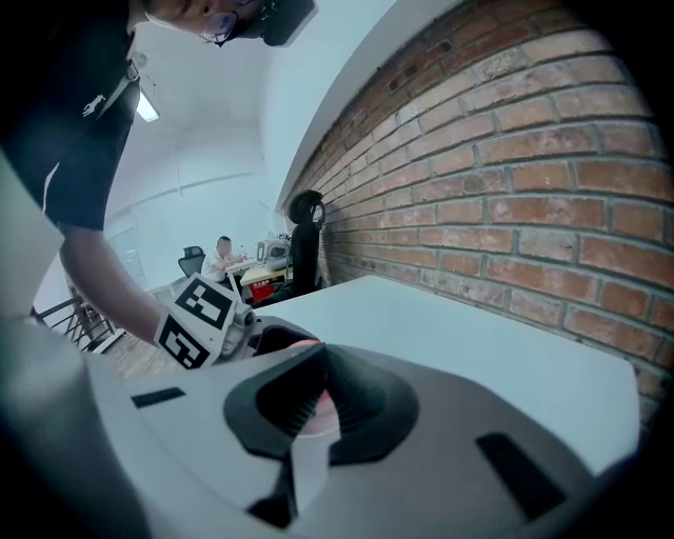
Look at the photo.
**how far away is the point at (340, 260) from the camera in this shot
Answer in cm. Digits only.**
89.4

**Distance of the point at (285, 275) relative to the point at (340, 260) in cm? Digits only.**
46.0

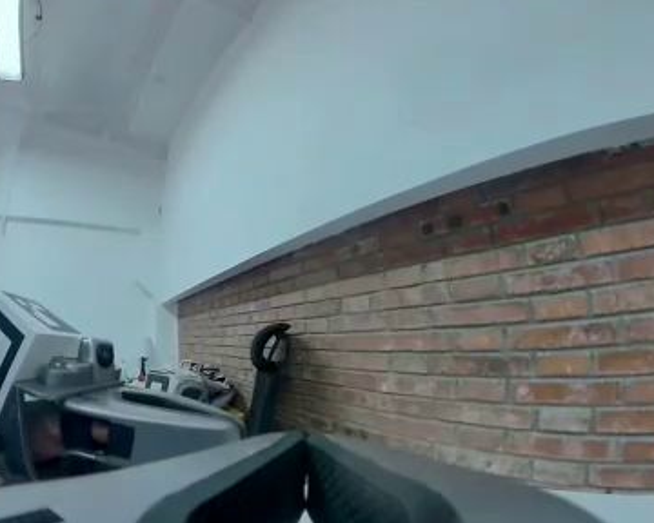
**how far away is the point at (280, 177) from the camera in this shot
Answer in cm. Digits only.**
93.7

**Distance of the point at (115, 298) relative to the point at (280, 177) in cm? Digits only.**
182.4

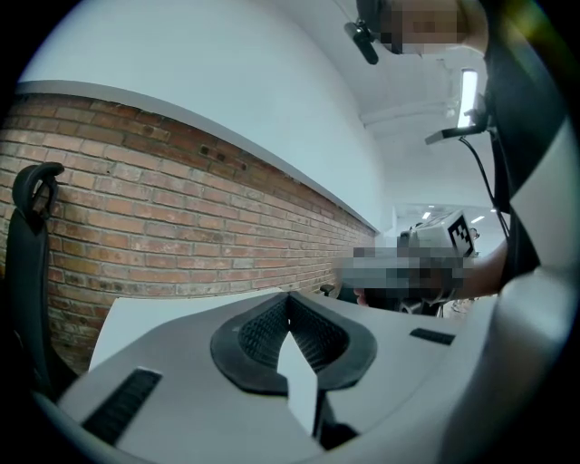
**how far away is the point at (236, 241) from the camera in this shot
Answer in cm. Digits only.**
60.4

**Distance of the point at (307, 206) relative to the point at (340, 244) in cm? Digits only.**
69.4

